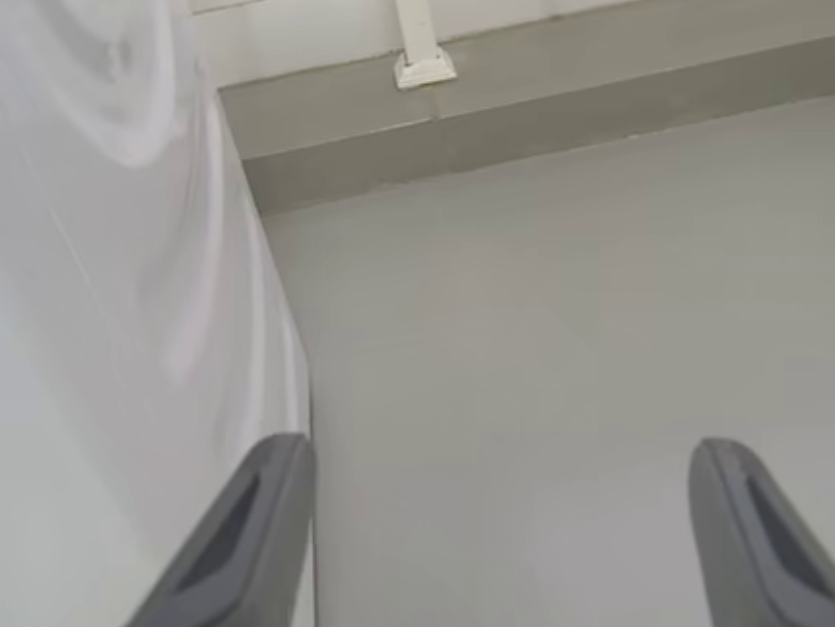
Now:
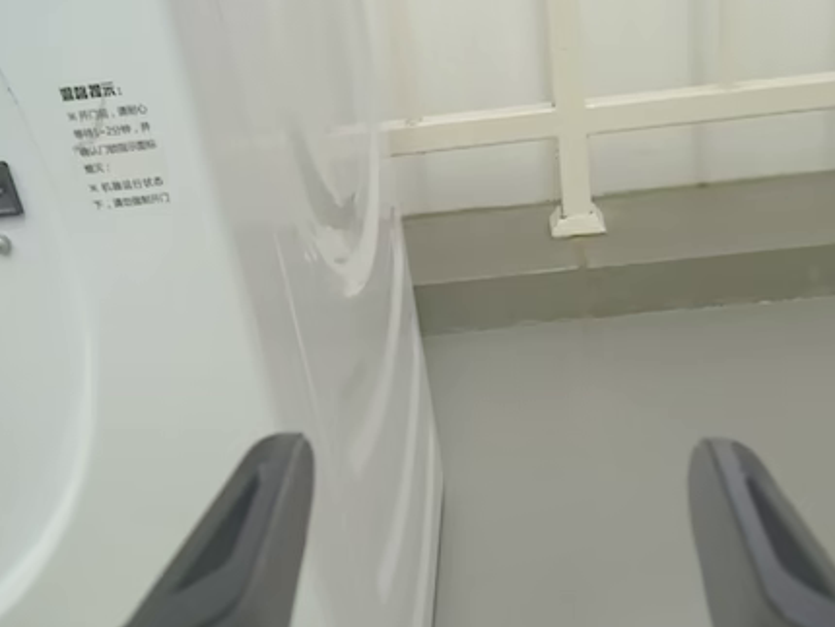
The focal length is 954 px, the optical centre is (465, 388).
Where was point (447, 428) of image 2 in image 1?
[307, 314]
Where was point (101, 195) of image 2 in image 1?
out of view
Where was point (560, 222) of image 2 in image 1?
[405, 71]
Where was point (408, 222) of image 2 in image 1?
[231, 90]
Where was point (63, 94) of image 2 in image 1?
out of view
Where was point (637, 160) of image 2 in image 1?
out of view
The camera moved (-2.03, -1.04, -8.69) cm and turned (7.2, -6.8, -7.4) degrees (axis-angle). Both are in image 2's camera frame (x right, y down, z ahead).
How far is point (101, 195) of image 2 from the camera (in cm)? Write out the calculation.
Same point in image 1: out of view, so can't triangulate
Depth by eye ≈ 35.6 cm
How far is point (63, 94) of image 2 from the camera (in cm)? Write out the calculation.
Same point in image 1: out of view, so can't triangulate
Depth by eye ≈ 33.9 cm
